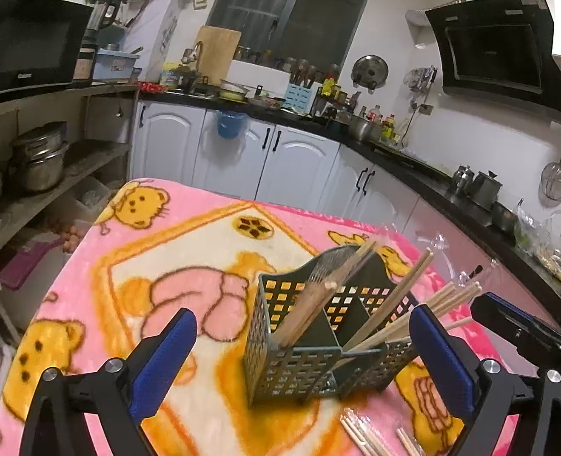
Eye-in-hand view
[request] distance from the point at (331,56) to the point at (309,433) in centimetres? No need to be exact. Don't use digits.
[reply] two hundred twenty-six centimetres
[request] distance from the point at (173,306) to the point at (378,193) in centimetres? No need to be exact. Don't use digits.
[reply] ninety-eight centimetres
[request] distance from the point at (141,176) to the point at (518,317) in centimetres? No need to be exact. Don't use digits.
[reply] one hundred seventy-three centimetres
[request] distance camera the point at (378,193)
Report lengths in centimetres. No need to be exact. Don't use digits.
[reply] one hundred seven centimetres
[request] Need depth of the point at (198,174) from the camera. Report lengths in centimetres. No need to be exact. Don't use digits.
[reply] one hundred fifty-one centimetres
